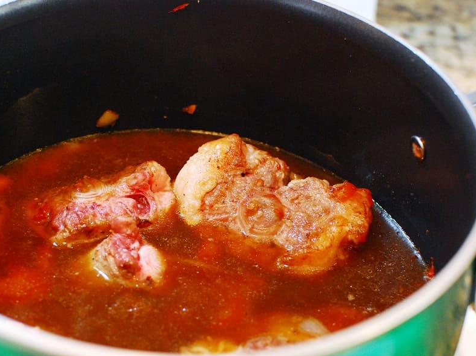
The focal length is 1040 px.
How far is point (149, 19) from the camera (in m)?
0.504
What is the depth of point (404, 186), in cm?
48.5
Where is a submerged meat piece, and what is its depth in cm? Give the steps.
Pixel: (272, 205)
Edge pixels: (179, 172), (364, 239)
Size in the image = sqrt((364 - 179)^2 + (239 - 172)^2) = 197 px
Actual size ≈ 8.8 cm
Distance = focal length * actual size / size in the image = 1040 * 8.8 / 197 = 46.5 cm
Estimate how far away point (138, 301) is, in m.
0.431
